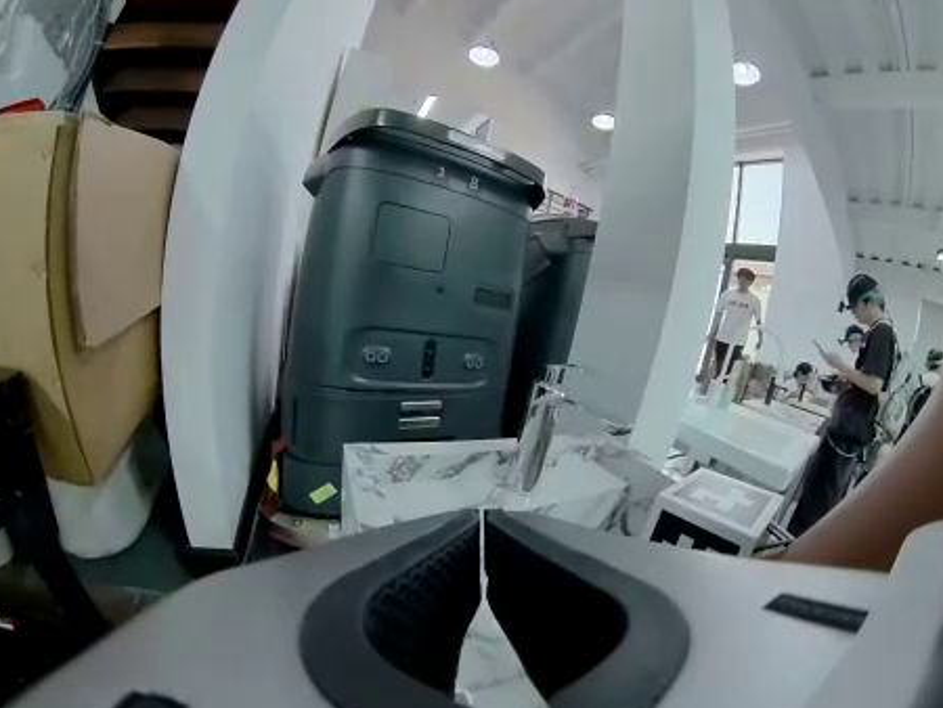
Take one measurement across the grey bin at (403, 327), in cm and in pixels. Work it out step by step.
Physical span ≈ 51.9 cm
Edge pixels: (294, 302), (512, 343)
Span in pixels = sqrt((512 - 294)^2 + (343 - 302)^2) = 222 px
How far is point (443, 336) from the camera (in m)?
0.702
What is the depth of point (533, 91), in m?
3.897
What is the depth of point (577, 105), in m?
4.062
